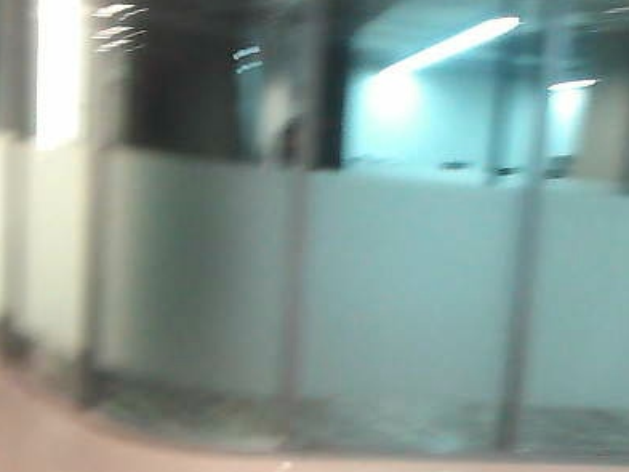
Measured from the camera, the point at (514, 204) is 108 inches away.
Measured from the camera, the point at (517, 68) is 111 inches away.
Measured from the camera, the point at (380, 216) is 107 inches away.
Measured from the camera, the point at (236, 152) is 114 inches away.
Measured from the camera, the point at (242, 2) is 110 inches away.
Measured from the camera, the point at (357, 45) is 112 inches away.
